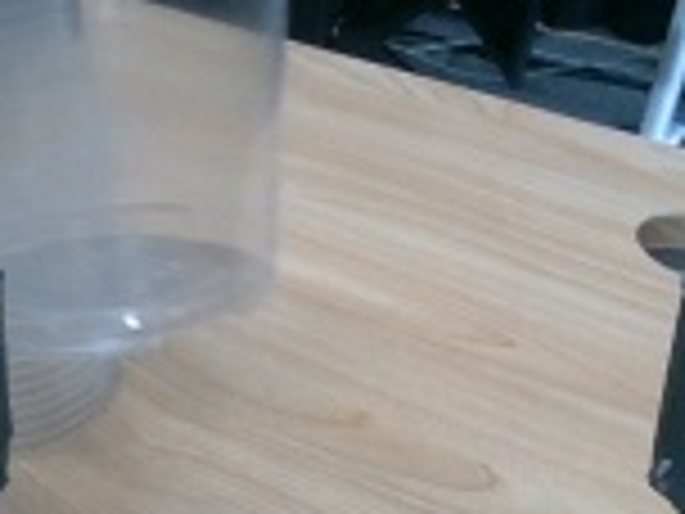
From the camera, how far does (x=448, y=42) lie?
2.16 m

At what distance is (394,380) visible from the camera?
0.32 m

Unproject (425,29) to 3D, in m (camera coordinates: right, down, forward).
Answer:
(0.176, -0.502, 2.212)

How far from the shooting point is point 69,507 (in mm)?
258

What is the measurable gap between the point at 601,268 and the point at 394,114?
0.14 m

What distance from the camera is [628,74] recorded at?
6.849 ft

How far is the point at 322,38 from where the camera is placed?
1.74 metres

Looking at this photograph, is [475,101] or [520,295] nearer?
[520,295]

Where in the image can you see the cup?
(74, 60)

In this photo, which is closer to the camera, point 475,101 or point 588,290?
point 588,290

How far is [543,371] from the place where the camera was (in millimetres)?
328

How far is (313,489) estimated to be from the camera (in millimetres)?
274

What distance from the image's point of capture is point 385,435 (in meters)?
0.30

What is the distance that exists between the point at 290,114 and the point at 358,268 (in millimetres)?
128

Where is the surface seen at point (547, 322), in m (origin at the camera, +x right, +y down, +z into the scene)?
(0.070, 0.023, 0.352)

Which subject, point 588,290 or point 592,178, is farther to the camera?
point 592,178

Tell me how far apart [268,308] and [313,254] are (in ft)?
0.13

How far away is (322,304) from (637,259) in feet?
0.42
